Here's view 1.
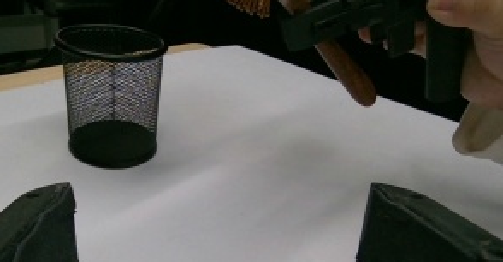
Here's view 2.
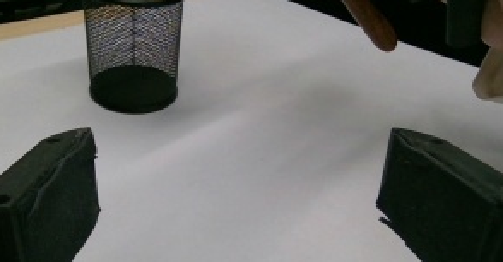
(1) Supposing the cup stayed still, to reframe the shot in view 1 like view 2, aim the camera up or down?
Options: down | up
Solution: down
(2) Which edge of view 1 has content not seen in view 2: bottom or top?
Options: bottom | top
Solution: top
